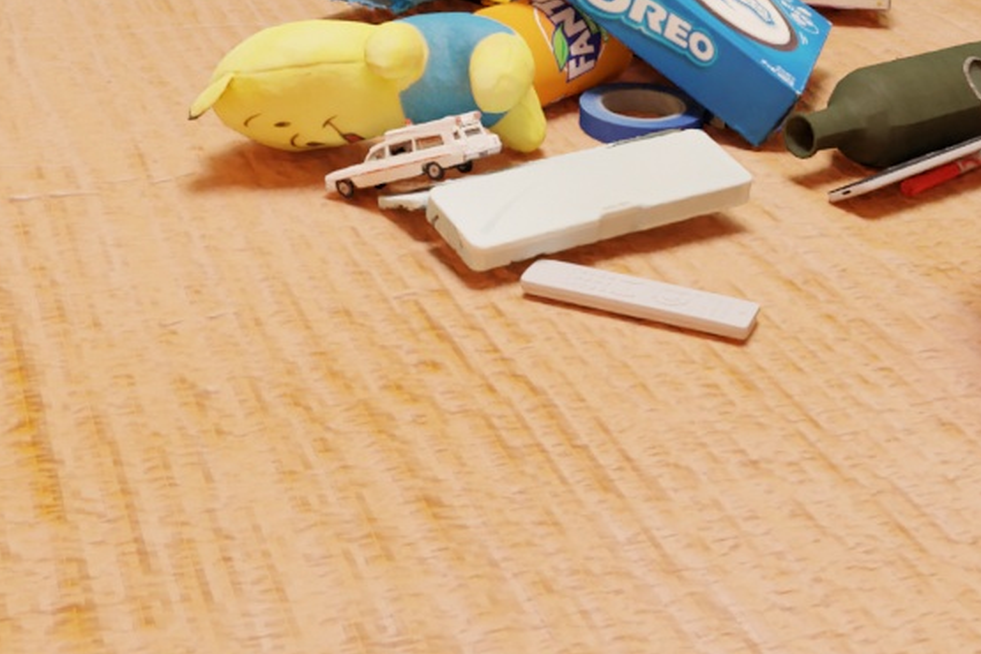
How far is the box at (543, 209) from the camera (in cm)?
99.0
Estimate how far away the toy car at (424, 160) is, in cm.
98.6
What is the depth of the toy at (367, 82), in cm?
103.9
